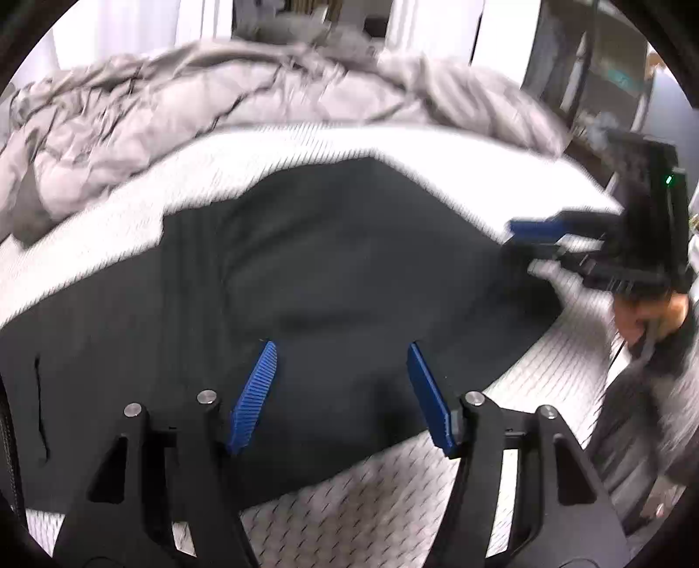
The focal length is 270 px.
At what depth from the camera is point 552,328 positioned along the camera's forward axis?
0.197 metres

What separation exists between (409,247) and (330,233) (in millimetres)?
69

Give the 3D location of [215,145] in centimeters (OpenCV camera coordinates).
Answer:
(-23.2, -23.0, 40.4)

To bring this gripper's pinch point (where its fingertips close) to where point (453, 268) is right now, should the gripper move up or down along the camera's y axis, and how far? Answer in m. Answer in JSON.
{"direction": "up", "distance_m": 0.038}

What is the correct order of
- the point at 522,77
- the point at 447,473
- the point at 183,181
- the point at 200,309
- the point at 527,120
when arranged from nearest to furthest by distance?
the point at 447,473
the point at 200,309
the point at 183,181
the point at 527,120
the point at 522,77

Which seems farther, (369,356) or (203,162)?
(203,162)

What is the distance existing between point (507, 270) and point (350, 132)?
417 millimetres

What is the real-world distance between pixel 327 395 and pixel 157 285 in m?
0.161

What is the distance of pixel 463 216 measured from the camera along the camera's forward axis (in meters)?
0.270

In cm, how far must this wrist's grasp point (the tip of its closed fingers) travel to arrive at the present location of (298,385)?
4.0

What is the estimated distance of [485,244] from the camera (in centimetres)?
23.8

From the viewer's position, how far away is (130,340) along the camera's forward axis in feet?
0.472

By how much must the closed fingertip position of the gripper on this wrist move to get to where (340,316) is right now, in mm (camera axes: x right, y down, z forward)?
(-2, -6, 44)

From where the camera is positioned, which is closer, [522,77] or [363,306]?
[363,306]

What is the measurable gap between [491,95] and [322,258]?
682 mm

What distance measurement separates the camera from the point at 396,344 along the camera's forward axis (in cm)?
16.4

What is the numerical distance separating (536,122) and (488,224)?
0.559m

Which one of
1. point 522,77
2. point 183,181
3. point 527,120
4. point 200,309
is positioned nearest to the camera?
point 200,309

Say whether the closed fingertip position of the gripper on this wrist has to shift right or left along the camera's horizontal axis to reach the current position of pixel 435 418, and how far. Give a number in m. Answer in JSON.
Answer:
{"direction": "right", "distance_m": 0.031}

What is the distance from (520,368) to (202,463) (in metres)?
0.215

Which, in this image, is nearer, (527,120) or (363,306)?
(363,306)

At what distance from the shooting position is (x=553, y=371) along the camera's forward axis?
17.0 centimetres

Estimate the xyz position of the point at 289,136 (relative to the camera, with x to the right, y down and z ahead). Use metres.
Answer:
(-0.102, -0.257, 0.452)

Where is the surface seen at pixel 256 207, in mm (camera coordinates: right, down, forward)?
(-79, -58, 227)

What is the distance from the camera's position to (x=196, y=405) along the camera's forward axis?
64mm

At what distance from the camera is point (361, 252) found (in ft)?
0.705

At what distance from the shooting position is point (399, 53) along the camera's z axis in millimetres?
519
